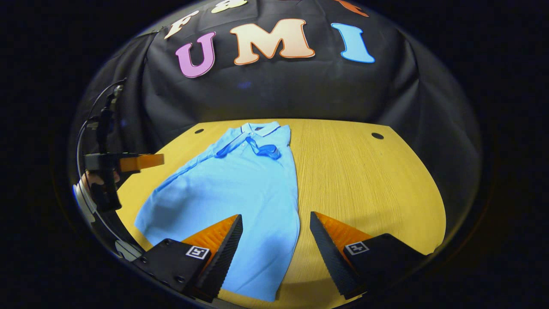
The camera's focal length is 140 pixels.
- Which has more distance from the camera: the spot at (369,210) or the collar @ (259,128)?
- The collar @ (259,128)
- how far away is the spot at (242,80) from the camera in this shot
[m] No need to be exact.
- 0.54 m
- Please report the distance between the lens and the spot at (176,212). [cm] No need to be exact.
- 23 cm
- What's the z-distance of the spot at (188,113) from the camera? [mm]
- 676 mm
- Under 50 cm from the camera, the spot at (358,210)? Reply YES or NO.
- YES
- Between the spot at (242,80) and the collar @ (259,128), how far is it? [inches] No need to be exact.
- 11 in
